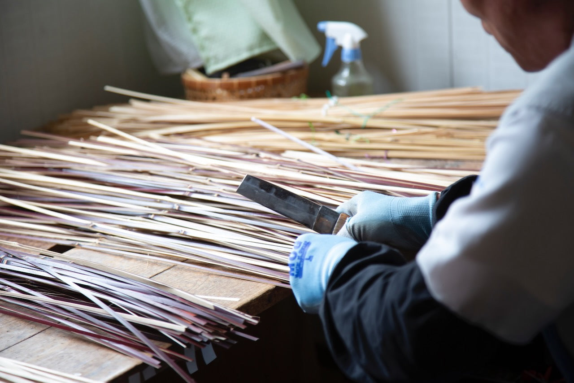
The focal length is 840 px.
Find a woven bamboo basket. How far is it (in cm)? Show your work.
Position in the image: (245, 85)
Edge pixels: (184, 89), (306, 82)
Apparent size = sqrt((306 - 184)^2 + (89 - 82)^2) = 122 px
Physical size ≈ 29.1 cm
Distance from the camera = focal length * physical size / apparent size = 840 * 29.1 / 122 = 200.4 cm
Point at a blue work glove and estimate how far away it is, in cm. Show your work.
Position in the image: (389, 219)
Edge pixels: (337, 212), (432, 221)
Apparent size = sqrt((432 - 337)^2 + (221 - 212)^2) = 95 px
Physical size ≈ 15.0 cm
Distance from the camera = focal length * physical size / apparent size = 840 * 15.0 / 95 = 132.6 cm
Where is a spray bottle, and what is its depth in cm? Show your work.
Position in the image: (349, 58)
Edge pixels: (336, 21), (356, 95)
Apparent size = sqrt((356 - 336)^2 + (95 - 21)^2) = 77 px
Physical size ≈ 18.4 cm
Distance from the camera = focal length * physical size / apparent size = 840 * 18.4 / 77 = 200.7 cm
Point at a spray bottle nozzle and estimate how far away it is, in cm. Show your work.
Position in the image: (341, 39)
Edge pixels: (317, 28), (360, 48)
Apparent size = sqrt((360 - 317)^2 + (48 - 28)^2) = 47 px
Physical size ≈ 11.0 cm
Distance from the camera = focal length * physical size / apparent size = 840 * 11.0 / 47 = 196.6 cm
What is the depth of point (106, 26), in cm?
214.7
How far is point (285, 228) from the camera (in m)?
1.39
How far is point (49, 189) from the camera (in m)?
1.55
